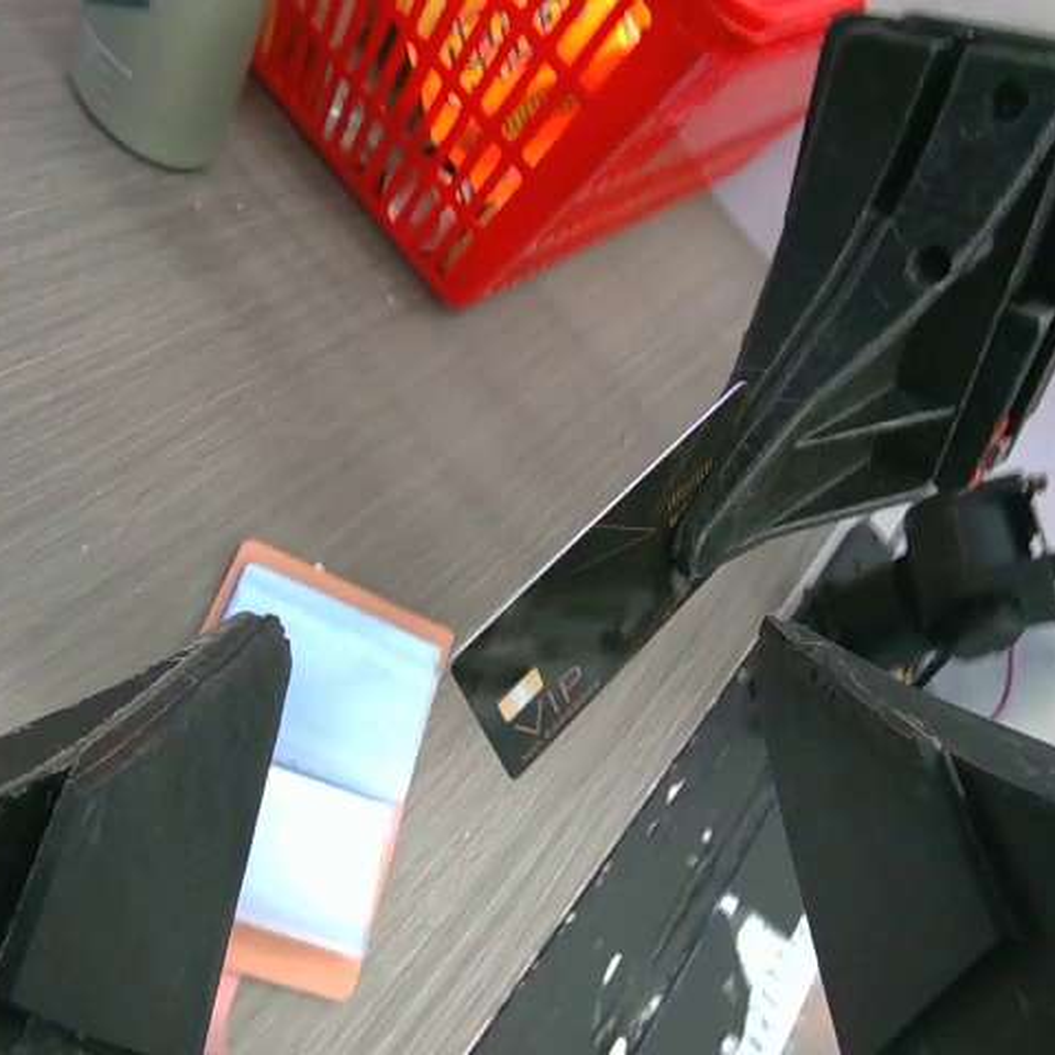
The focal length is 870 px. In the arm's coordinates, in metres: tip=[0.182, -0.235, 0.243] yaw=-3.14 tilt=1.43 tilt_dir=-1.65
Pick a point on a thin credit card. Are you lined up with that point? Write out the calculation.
Thin credit card: pixel (532, 669)
Spot straight below the gripper: (215, 853)
Error right in the picture ≈ 0.018 m
Error up in the picture ≈ 0.007 m
Picture right, in the arm's axes = (cos(yaw), sin(yaw)) = (cos(-3.14), sin(-3.14)) = (-1.000, -0.002)
Picture up, in the arm's axes = (-sin(yaw), cos(yaw)) = (0.002, -1.000)
Move = error right * picture right + error up * picture up = 0.018 * (-1.000, -0.002) + 0.007 * (0.002, -1.000) = (-0.018, -0.007) m
New position = tip + move = (0.182, -0.235) + (-0.018, -0.007) = (0.164, -0.242) m
Length of the move = sqrt((-0.018)^2 + (-0.007)^2) = 0.019 m
Lined up (within 0.02 m)? 0.019 < 0.02, so yes
